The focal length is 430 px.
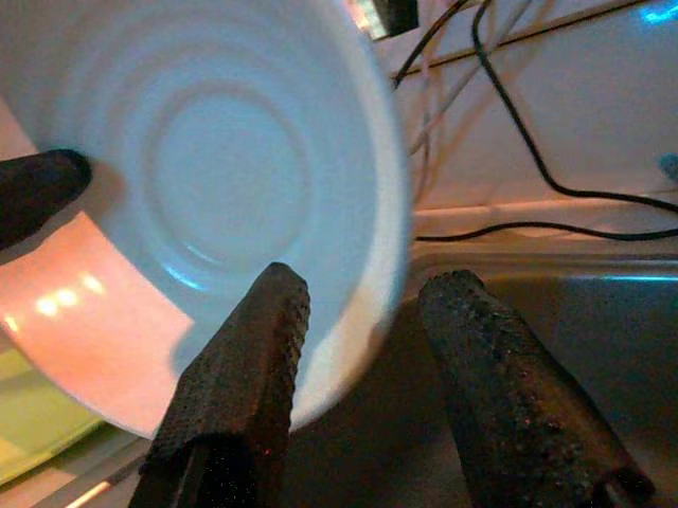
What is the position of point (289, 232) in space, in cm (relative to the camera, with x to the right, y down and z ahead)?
(-1.8, -0.6, 15.0)

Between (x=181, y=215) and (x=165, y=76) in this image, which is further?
(x=181, y=215)

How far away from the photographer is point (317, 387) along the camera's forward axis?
122 millimetres

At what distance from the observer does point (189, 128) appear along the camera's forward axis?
0.509 feet

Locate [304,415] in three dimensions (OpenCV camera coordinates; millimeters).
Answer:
(-10, 48, 121)

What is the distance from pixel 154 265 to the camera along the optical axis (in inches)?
7.09

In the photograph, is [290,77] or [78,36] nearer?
[290,77]

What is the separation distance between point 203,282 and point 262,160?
0.061m

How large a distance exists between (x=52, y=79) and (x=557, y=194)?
40.8 cm

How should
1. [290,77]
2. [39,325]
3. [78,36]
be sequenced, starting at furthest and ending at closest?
[39,325] → [78,36] → [290,77]

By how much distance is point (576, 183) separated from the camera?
38.8 centimetres

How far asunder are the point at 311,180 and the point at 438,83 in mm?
344

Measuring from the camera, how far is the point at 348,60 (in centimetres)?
9.1

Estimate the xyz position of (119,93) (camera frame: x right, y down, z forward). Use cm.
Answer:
(-8.2, -5.7, 15.6)

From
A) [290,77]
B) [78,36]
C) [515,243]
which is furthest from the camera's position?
[515,243]

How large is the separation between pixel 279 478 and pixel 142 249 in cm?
14.2

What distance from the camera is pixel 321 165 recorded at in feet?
0.432

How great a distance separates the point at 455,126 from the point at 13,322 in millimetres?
399

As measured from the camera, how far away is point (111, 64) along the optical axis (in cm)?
14.9

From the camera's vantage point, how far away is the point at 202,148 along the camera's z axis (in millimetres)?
156

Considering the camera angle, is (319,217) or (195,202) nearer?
(319,217)

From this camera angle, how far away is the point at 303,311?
9.1cm

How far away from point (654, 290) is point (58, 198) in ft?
1.236
